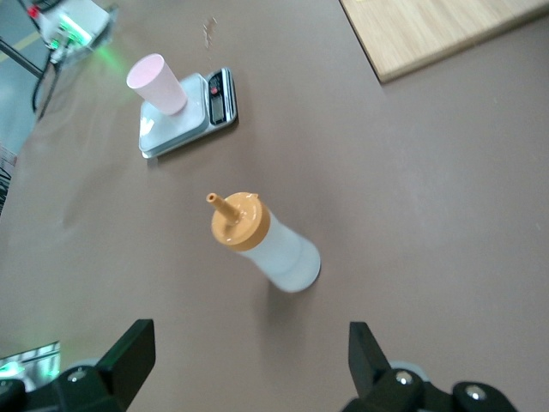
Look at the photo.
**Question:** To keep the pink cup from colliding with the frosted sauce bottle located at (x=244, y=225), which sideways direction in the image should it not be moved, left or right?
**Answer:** right

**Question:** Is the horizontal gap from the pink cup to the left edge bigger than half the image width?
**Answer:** no

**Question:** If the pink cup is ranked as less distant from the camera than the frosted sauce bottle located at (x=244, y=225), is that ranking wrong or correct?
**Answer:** wrong

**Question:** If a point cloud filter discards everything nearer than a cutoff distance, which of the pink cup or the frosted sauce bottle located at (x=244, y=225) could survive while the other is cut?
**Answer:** the pink cup

